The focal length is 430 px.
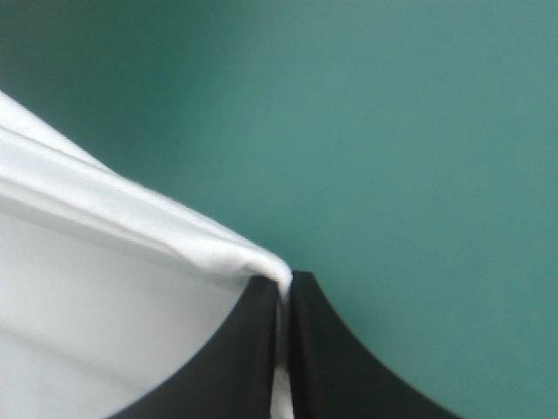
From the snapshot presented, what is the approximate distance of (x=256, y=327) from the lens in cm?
8.8

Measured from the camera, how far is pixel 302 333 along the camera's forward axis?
8.7 cm

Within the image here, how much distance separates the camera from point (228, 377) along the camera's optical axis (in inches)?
2.76

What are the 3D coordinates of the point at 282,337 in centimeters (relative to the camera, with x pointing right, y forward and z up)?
(0.1, 11.3, -3.9)

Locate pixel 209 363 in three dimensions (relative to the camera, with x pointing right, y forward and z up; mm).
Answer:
(-12, 75, -30)

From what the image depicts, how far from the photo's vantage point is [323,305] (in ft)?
0.325

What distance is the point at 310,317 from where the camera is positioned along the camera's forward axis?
3.61 inches

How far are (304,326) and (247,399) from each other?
0.088 feet

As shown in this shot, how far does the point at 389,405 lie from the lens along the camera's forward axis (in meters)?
0.063

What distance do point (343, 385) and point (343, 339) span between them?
1.7 cm

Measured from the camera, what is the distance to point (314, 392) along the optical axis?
66 millimetres

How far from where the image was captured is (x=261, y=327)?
8.8cm

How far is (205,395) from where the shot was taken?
64 mm

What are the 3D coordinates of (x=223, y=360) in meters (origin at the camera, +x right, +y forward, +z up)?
(-0.010, 0.076, -0.030)
